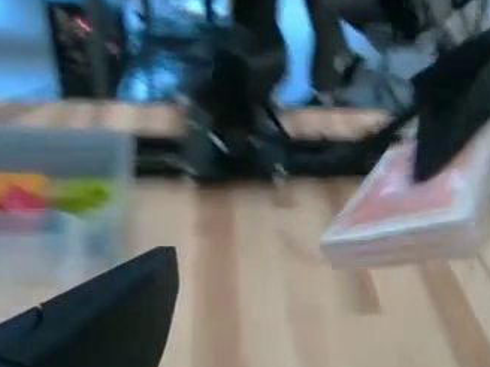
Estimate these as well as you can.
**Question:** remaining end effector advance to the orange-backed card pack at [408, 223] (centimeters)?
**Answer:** 8 cm in the pointing direction.

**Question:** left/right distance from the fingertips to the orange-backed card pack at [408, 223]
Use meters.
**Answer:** 0.03 m to the right, more or less.

